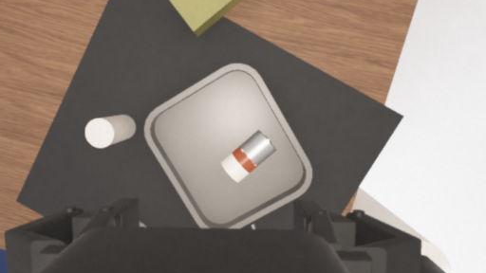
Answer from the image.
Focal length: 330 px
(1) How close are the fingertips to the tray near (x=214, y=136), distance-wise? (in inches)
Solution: 10.2
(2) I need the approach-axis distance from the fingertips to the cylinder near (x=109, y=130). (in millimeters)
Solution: 190
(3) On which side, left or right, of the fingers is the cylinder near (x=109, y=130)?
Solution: left
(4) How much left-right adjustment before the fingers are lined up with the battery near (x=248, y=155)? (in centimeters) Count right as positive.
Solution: 2.3
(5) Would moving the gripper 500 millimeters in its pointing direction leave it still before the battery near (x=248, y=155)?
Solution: nope
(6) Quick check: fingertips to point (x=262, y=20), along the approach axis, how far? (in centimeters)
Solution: 25.9
